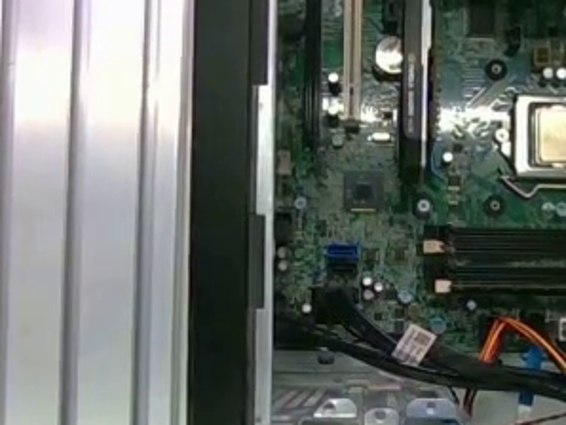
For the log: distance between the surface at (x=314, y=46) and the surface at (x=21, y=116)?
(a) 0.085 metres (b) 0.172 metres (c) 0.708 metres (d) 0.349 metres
b
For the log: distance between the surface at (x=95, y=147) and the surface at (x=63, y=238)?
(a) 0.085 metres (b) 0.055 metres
b
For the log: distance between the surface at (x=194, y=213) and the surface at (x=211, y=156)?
0.020 metres
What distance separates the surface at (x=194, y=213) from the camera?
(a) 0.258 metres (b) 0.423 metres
a
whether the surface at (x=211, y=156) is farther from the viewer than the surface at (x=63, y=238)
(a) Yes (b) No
b
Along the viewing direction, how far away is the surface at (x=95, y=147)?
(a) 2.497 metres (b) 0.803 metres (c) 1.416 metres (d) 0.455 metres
d
